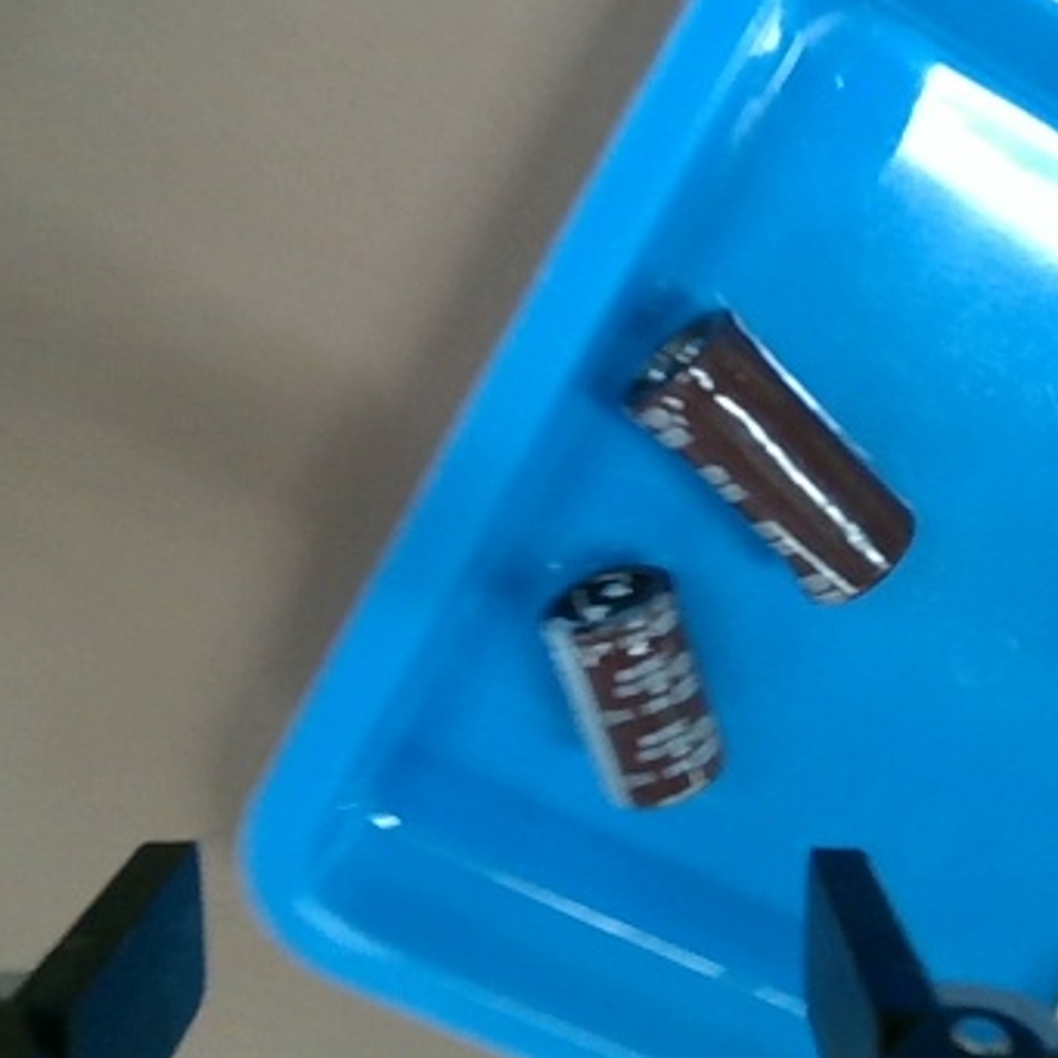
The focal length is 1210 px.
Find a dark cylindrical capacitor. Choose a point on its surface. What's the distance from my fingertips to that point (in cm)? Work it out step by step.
Where the fingertips would meet: pixel (502, 927), depth ≈ 16.4 cm
Dark cylindrical capacitor: pixel (715, 398), depth ≈ 23.3 cm
Ahead = object depth - fingertip depth = 23.3 - 16.4 = 6.9 cm
Right of the fingertips ≈ 3.7 cm
Down from the fingertips ≈ -7.7 cm
Distance = sqrt(ahead^2 + right^2 + down^2) = sqrt(6.9^2 + 3.7^2 + (-7.7)^2) = 11.0 cm
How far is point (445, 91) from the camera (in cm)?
24.1
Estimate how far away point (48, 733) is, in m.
0.285
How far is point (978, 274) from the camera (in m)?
0.254
